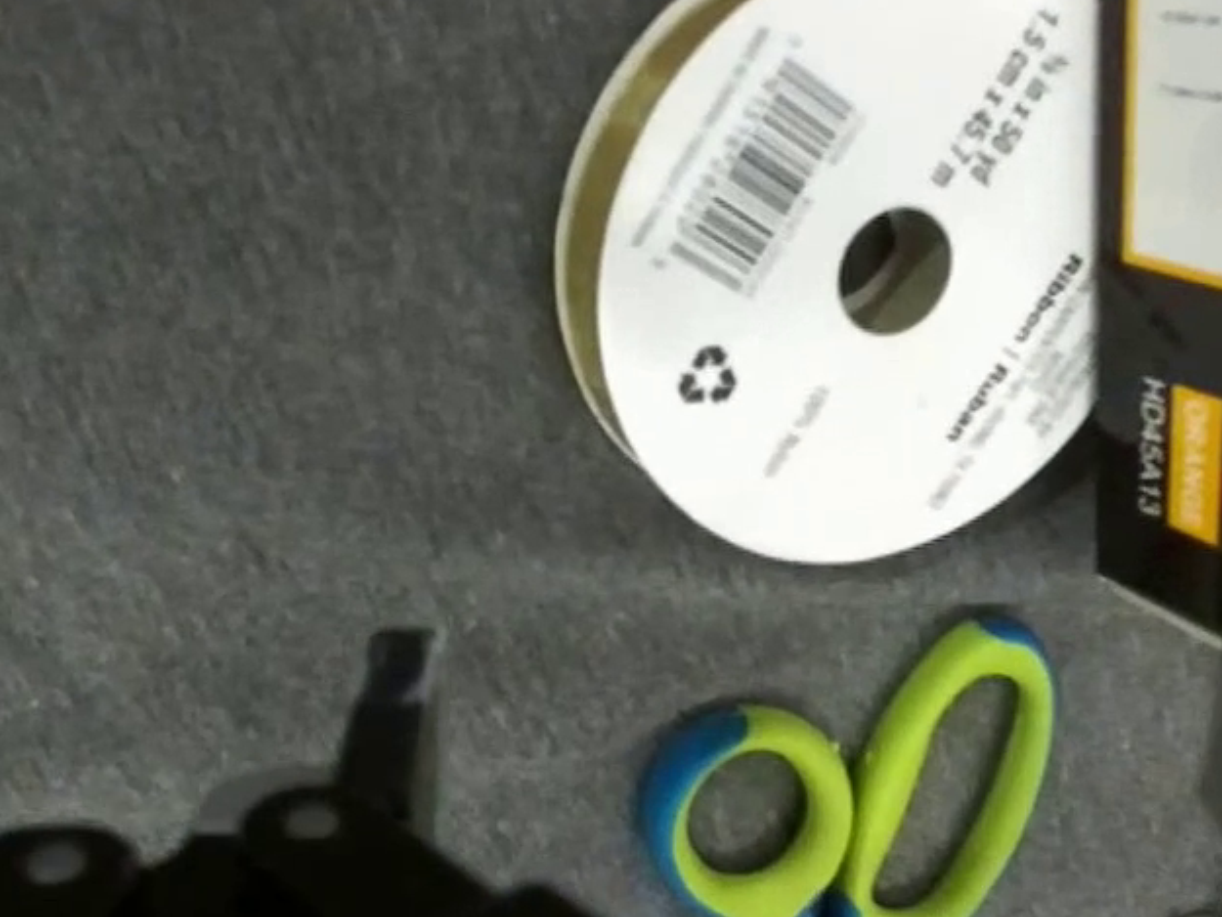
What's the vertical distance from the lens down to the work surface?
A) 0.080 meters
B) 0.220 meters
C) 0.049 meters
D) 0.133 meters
B
